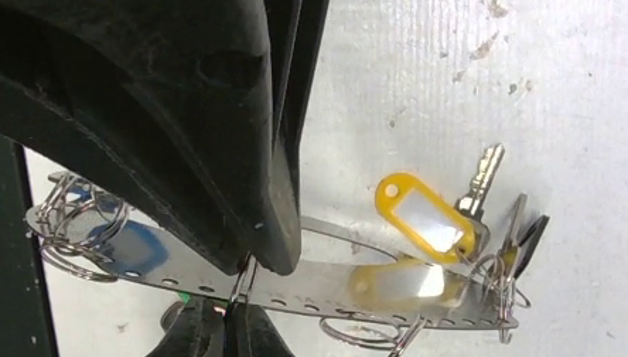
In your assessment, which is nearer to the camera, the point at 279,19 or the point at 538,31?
the point at 279,19

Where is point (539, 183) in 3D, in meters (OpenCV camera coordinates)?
(0.096, 0.003, 0.278)

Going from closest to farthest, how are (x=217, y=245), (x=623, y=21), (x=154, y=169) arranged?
1. (x=154, y=169)
2. (x=217, y=245)
3. (x=623, y=21)

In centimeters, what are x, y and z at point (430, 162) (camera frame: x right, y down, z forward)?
(5.0, -0.6, 27.8)

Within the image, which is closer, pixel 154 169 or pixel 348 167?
pixel 154 169

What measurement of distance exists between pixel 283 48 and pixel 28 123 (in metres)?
0.046

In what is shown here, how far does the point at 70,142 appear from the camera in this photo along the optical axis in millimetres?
91

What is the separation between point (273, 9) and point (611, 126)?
0.683 ft

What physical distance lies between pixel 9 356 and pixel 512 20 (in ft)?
0.956

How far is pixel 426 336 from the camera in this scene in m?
0.294

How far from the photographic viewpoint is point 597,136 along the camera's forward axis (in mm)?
274

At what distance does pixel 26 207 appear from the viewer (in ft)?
0.948

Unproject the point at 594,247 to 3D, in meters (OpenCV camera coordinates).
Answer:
(0.121, 0.031, 0.282)

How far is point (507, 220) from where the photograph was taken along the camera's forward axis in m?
0.281

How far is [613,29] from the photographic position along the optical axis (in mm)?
266

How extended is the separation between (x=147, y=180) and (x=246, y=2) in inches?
1.88

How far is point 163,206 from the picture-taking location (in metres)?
0.111

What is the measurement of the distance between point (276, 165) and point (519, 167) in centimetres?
17.8

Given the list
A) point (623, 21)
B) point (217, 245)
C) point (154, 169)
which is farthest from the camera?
point (623, 21)

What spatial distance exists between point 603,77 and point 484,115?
4.8 centimetres

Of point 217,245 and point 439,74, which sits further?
point 439,74

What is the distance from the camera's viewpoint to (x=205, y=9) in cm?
6.3

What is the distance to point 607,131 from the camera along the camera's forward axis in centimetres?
27.3
